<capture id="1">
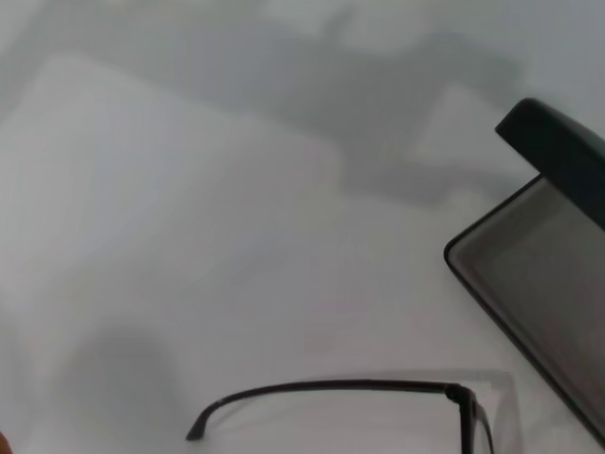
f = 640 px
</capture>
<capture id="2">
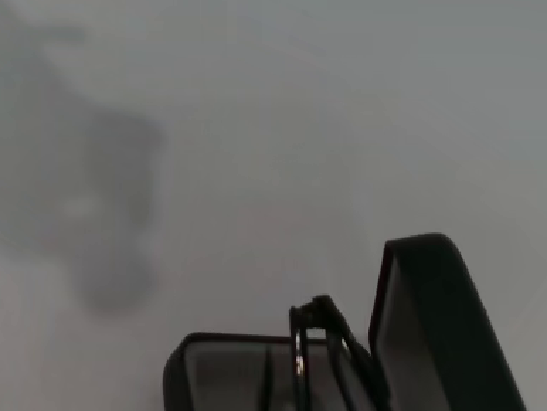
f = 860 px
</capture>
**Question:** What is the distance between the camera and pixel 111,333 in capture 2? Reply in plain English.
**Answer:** Looking through the camera, pixel 111,333 in capture 2 is about 22.7 centimetres away.

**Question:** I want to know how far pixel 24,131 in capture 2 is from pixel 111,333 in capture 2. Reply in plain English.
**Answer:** The distance of pixel 24,131 in capture 2 from pixel 111,333 in capture 2 is about 6.9 centimetres.

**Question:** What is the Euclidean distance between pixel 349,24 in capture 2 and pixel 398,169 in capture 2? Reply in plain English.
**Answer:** Measured in 3D, the distance from pixel 349,24 in capture 2 to pixel 398,169 in capture 2 is 7.5 centimetres.

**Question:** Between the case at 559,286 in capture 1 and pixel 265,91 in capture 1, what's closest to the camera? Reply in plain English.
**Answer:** Out of the case at 559,286 in capture 1 and pixel 265,91 in capture 1, closest to the camera is the case at 559,286 in capture 1.

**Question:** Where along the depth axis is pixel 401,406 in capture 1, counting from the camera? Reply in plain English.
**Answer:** The estimated depth of pixel 401,406 in capture 1 from the camera is 25.3 centimetres.

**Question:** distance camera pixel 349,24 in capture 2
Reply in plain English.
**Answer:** Along the camera's viewing axis, pixel 349,24 in capture 2 is 35.1 centimetres out.

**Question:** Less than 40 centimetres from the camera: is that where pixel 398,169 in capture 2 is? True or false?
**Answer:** true

